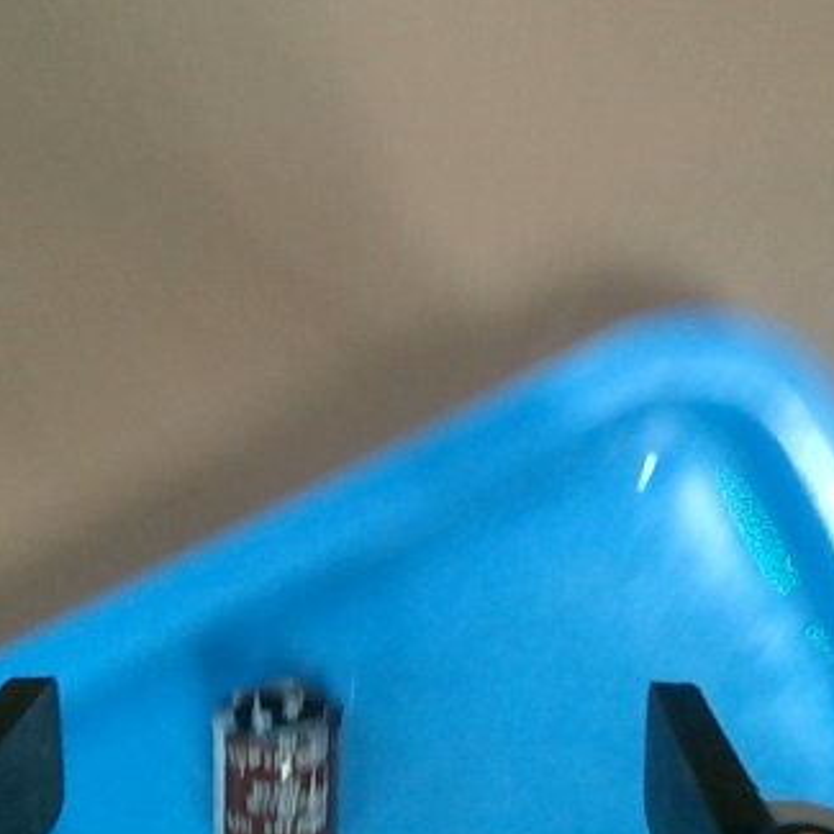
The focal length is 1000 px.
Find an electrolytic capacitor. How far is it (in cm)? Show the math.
Position in the image: (278, 804)
Opposite edges: (216, 803), (337, 803)
Size in the image = 337 - 216 = 121 px
Actual size ≈ 2.7 cm
Depth = focal length × actual size / size in the image = 1000 × 2.7 / 121 = 22.3 cm
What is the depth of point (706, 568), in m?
0.23
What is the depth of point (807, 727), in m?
0.24
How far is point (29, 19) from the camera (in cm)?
23.4
